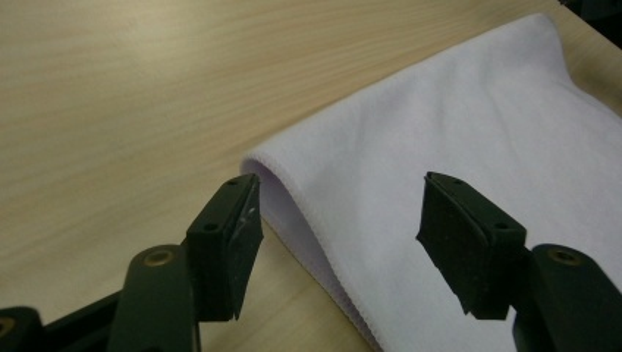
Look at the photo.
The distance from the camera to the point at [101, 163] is 15.0 centimetres.
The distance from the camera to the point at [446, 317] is 16.4 centimetres.
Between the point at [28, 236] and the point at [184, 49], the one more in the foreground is the point at [28, 236].
